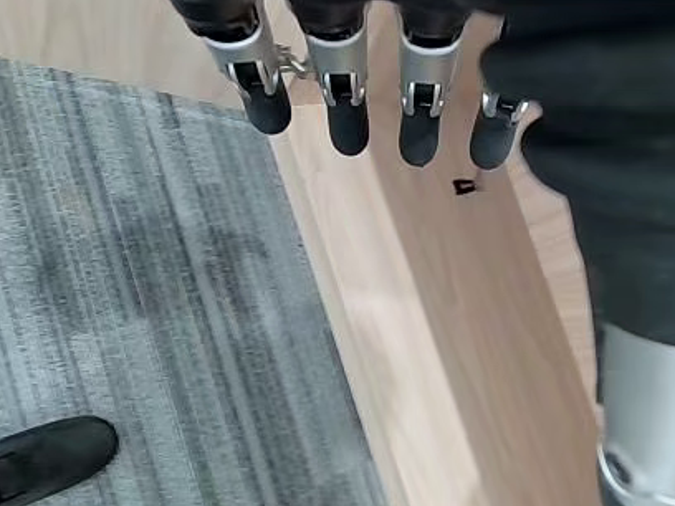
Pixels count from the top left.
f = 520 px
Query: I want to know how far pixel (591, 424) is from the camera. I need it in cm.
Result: 69.7 cm
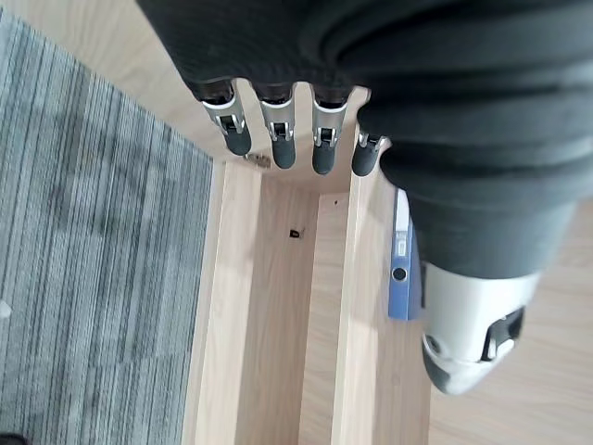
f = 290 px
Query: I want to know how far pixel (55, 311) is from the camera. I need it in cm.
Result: 51.3 cm
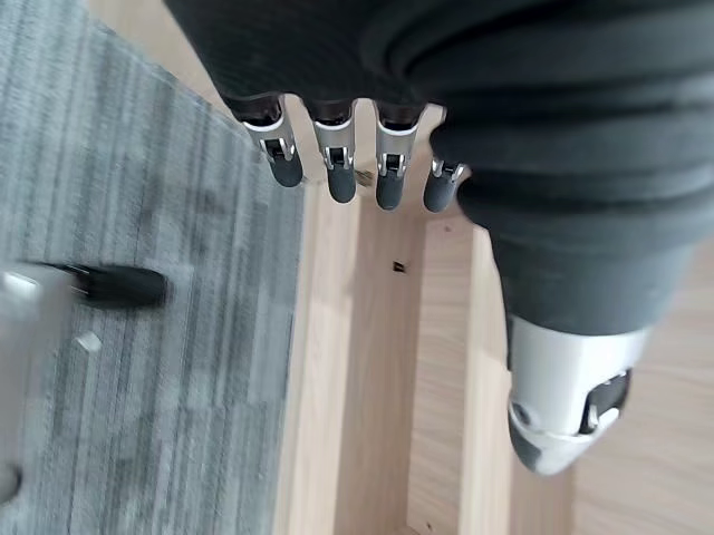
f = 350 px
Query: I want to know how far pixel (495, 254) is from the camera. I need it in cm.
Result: 6.8 cm
